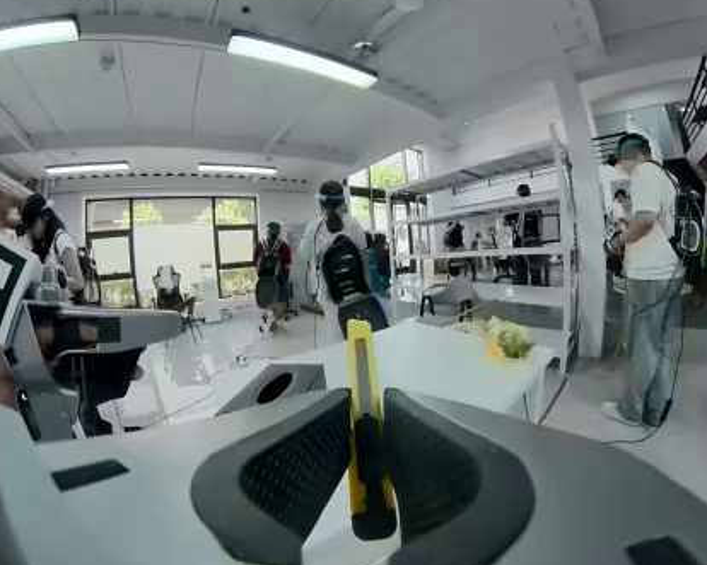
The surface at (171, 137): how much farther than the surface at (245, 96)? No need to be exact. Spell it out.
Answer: Forty-three centimetres
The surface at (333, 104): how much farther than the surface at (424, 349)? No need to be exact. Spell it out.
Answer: One hundred ninety centimetres
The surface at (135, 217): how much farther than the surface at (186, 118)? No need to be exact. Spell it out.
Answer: One hundred seventy-eight centimetres
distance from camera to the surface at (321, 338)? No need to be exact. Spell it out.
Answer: Three hundred fifty-two centimetres
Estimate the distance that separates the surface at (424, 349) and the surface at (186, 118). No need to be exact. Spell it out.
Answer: Three hundred fifty-two centimetres
